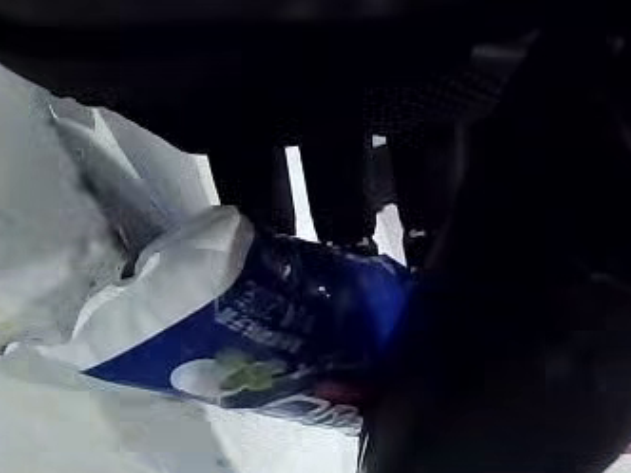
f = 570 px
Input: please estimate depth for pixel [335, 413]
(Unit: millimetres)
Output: 94 millimetres
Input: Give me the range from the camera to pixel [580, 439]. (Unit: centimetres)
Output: 5.5 centimetres
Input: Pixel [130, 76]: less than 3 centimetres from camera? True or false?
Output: False
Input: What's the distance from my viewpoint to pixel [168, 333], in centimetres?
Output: 9.0 centimetres
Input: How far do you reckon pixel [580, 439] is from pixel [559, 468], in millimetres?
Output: 5 millimetres
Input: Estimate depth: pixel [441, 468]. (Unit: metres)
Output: 0.064 metres
